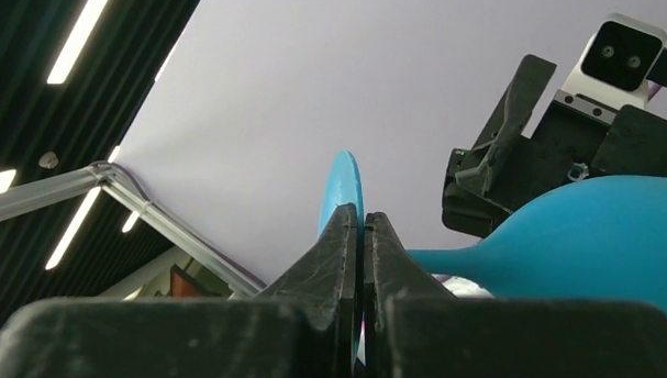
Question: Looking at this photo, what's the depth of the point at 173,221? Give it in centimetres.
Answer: Depth: 89.2 cm.

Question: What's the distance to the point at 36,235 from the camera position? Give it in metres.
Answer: Maybe 3.030 m.

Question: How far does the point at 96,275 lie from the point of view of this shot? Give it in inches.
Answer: It's roughly 152.1 in from the lens.

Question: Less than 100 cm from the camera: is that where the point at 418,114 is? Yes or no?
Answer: yes

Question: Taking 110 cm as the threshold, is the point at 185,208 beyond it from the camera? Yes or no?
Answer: no

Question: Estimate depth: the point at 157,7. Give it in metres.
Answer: The depth is 2.502 m.

